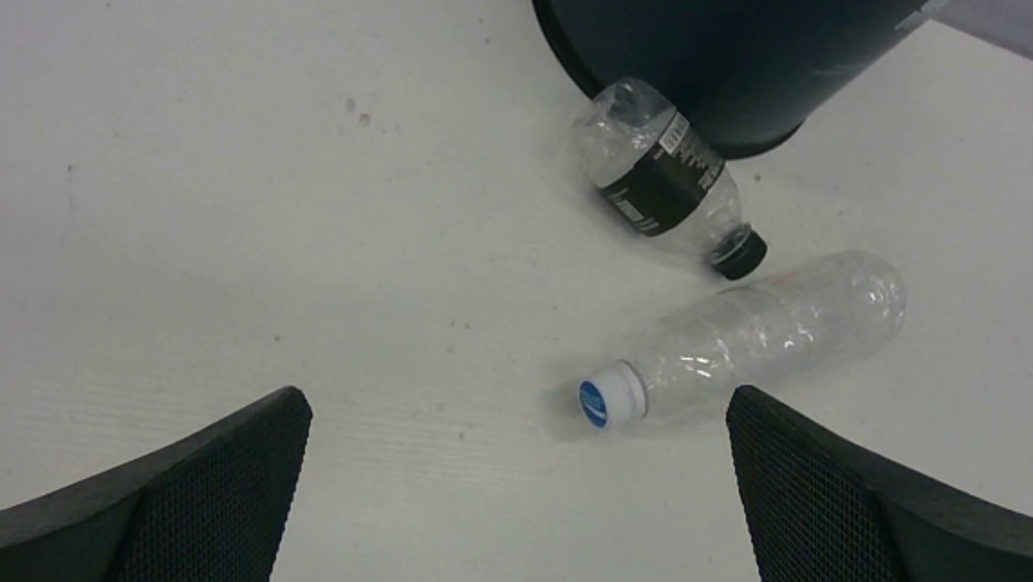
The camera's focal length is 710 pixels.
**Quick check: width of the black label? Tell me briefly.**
A grasp on the black label requires a jaw opening of about 0.041 m.

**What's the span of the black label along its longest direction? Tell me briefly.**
The physical length of the black label comes to roughly 0.061 m.

